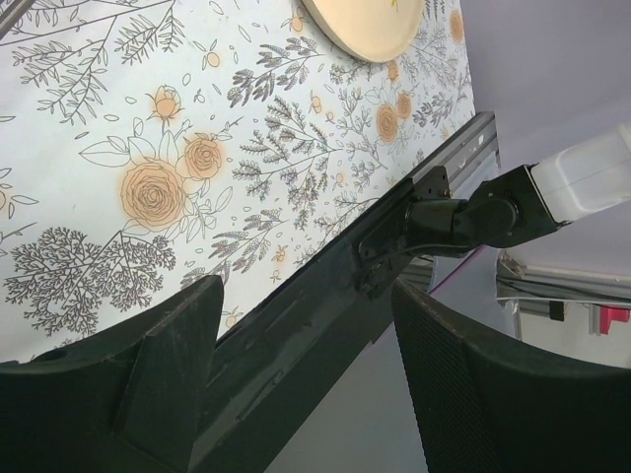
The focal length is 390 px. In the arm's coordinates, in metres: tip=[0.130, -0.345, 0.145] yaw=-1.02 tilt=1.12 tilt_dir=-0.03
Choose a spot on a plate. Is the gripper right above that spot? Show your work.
Plate: pixel (373, 30)
Going straight down, the gripper lands at: (151, 264)
Offset right in the image ≈ 0.210 m
Offset up in the image ≈ 0.212 m
Image right, in the arm's axes = (cos(yaw), sin(yaw)) = (cos(-1.02), sin(-1.02)) = (0.523, -0.852)
Image up, in the arm's axes = (-sin(yaw), cos(yaw)) = (0.852, 0.523)
Move = offset right × image right + offset up × image up = 0.210 × (0.523, -0.852) + 0.212 × (0.852, 0.523) = (0.290, -0.068) m
Goal = tip + move = (0.130, -0.345) + (0.290, -0.068) = (0.420, -0.413) m
Distance to move = √(0.290² + (-0.068)²) = 0.298 m
Lined up (within 0.02 m)? 0.298 ≥ 0.02, so no
